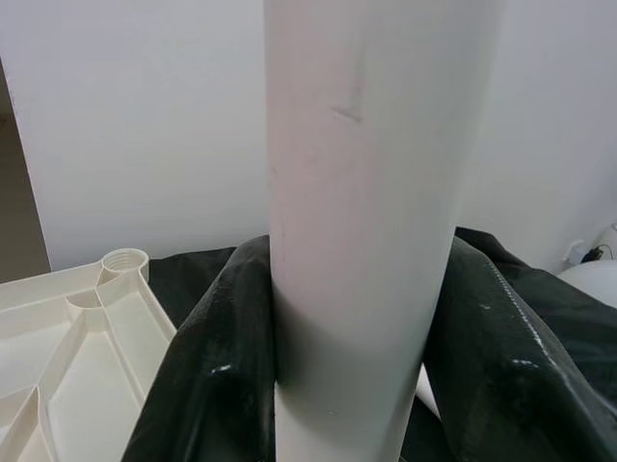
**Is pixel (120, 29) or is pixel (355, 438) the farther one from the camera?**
Pixel (120, 29)

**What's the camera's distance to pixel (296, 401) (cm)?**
7.9 centimeters

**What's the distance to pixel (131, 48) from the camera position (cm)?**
41.9 centimeters

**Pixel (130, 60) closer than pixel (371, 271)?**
No

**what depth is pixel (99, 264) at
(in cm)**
47.0 centimeters

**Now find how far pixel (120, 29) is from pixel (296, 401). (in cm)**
45.7 centimeters

